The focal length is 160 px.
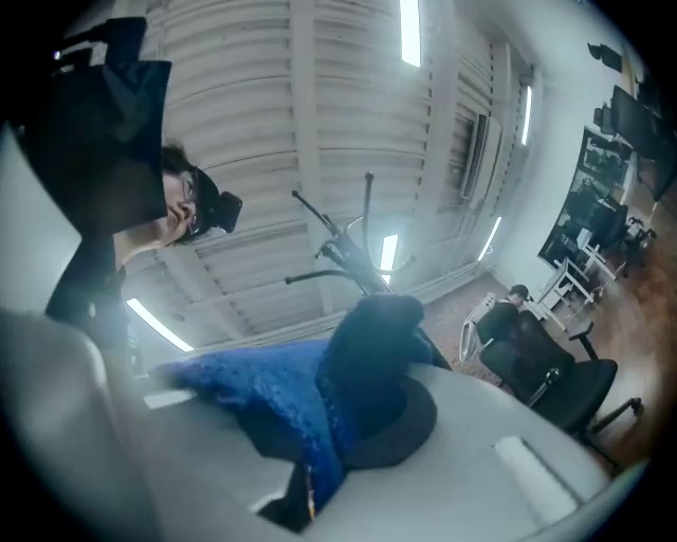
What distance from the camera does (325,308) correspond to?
8.819ft

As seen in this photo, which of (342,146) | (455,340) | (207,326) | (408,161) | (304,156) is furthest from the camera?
(455,340)

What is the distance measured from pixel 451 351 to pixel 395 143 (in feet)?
11.848

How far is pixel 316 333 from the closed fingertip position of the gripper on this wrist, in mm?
3113

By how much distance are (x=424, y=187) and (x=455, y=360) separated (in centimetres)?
310.1

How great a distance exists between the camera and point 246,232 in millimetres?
1721

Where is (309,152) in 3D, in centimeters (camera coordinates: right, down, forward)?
(-29.5, -102.2, 124.1)

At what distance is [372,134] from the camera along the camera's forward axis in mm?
1507

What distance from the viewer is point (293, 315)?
9.748 feet

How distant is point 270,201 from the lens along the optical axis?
162.0 cm

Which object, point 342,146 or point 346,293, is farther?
point 346,293

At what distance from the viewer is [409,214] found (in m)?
2.424

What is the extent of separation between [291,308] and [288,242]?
1363 mm

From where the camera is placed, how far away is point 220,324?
6.451 ft

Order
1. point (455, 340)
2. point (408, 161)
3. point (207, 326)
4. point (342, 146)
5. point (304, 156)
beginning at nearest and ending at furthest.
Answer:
1. point (304, 156)
2. point (342, 146)
3. point (408, 161)
4. point (207, 326)
5. point (455, 340)

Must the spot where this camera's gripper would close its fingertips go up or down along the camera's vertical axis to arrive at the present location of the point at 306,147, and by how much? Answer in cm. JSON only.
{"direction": "up", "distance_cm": 110.8}

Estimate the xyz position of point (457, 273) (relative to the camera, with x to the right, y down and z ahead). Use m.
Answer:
(2.952, 0.171, 3.584)

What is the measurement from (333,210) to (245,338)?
2506 mm

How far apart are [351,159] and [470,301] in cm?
414.5

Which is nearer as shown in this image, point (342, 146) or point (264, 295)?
point (342, 146)

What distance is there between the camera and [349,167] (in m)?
1.685

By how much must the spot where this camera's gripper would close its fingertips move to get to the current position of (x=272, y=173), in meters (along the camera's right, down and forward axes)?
(-0.719, -1.029, 1.337)

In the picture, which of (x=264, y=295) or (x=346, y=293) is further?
(x=346, y=293)

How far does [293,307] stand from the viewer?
2.829 metres

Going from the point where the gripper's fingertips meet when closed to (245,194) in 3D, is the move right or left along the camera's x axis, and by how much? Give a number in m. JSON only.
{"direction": "left", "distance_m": 1.020}

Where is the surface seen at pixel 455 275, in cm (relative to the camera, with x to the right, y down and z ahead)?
(289.3, 22.5, 359.5)

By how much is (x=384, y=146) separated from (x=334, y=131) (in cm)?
64.1
